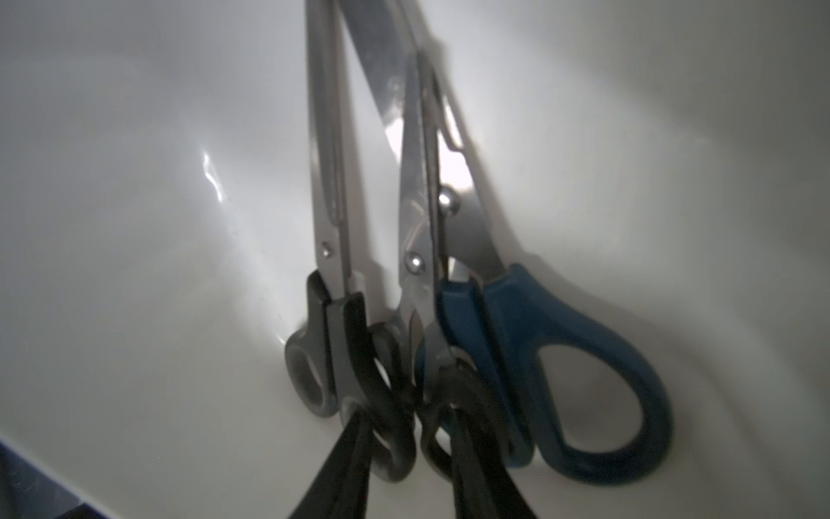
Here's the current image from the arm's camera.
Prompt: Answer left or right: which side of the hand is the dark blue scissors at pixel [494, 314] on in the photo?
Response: Right.

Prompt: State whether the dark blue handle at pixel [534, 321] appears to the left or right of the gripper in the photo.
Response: Right.

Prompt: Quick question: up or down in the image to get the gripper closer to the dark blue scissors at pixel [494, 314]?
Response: Up.

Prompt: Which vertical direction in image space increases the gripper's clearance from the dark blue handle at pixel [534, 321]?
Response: Down.

